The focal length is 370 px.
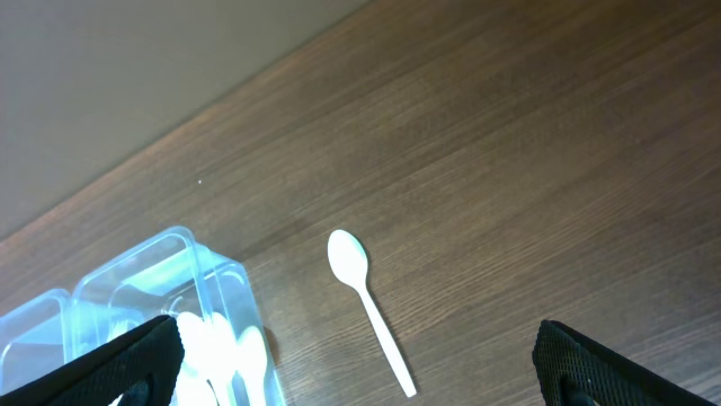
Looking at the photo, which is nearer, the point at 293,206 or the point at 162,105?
the point at 293,206

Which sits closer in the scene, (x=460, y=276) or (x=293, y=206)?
(x=460, y=276)

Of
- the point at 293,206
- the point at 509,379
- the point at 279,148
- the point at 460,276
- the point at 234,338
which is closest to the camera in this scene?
the point at 509,379

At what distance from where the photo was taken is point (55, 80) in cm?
39.5

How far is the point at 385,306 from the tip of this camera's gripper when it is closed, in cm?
26.0

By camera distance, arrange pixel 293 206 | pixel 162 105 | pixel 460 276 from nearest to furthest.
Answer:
pixel 460 276 → pixel 293 206 → pixel 162 105

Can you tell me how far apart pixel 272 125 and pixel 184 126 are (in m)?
0.139

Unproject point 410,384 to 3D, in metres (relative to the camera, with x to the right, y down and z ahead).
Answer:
(0.046, 0.158, 0.315)

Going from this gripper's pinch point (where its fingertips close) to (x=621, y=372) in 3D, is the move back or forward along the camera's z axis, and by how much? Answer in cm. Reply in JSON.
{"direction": "back", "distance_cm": 2.9}

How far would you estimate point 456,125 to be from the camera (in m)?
0.390

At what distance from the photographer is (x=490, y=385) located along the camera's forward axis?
0.980 feet

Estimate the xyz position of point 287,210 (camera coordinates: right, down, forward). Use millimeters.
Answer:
(-78, 10, 411)

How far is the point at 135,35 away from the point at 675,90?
548 mm

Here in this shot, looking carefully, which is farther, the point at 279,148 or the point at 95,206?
the point at 95,206

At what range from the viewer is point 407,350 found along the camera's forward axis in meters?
0.326

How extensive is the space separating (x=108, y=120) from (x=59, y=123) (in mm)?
50

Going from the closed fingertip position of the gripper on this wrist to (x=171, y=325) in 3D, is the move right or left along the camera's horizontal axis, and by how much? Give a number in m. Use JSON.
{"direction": "left", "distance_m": 0.047}

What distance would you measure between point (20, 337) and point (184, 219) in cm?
19.1

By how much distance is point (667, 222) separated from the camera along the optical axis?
0.304 m

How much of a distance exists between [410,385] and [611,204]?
9.34 inches

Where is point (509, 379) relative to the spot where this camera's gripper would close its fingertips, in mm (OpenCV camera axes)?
(125, 110, 202)

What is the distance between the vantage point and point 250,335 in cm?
36.5

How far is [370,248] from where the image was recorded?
14.53 inches

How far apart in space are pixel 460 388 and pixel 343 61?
0.387 meters

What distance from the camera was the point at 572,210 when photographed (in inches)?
12.94

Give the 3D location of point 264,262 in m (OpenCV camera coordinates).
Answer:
(-0.101, 0.066, 0.397)

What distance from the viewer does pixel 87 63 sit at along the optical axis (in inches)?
15.57
